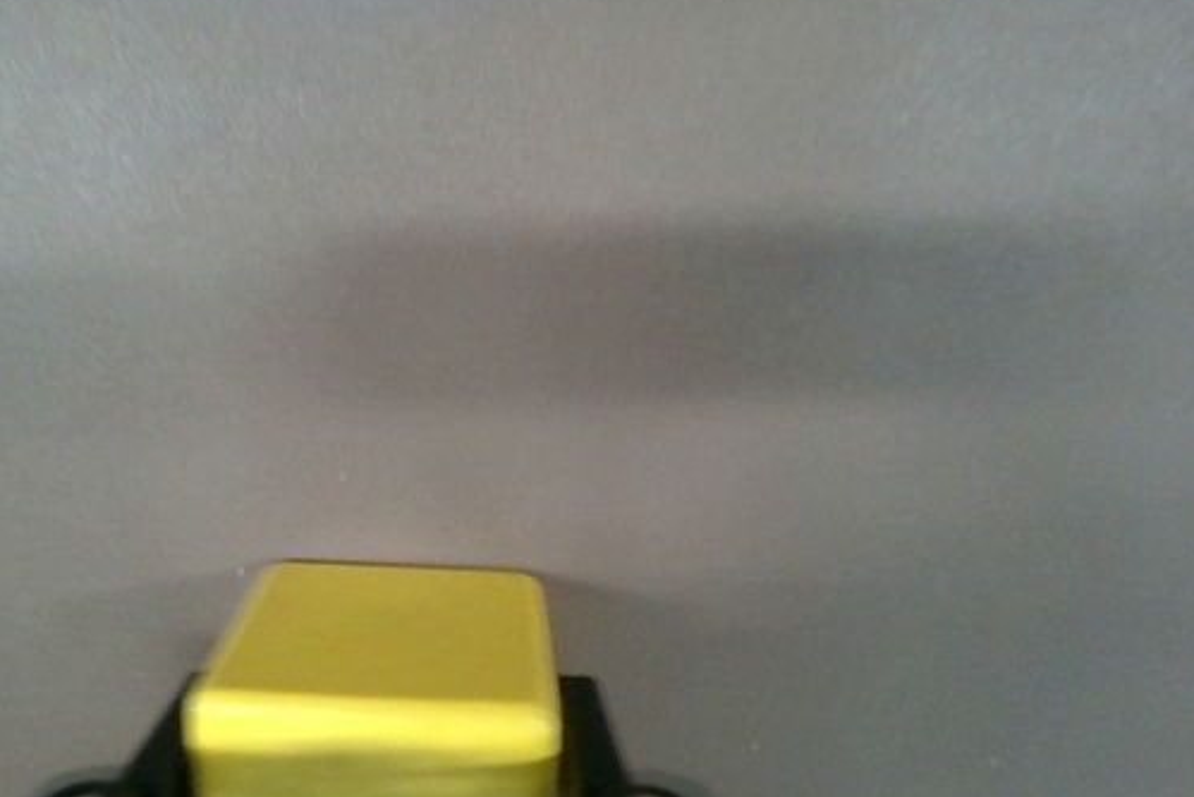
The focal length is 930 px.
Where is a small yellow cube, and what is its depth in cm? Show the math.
Pixel: (372, 719)
Edges: (192, 761), (556, 761)
Size in pixels = 556 − 192 = 364 px
Actual size ≈ 4.9 cm
Depth = focal length × actual size ÷ size in pixels = 930 × 4.9 ÷ 364 = 12.5 cm
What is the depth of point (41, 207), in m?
0.159
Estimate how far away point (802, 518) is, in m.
0.165
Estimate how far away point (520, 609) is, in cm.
15.4
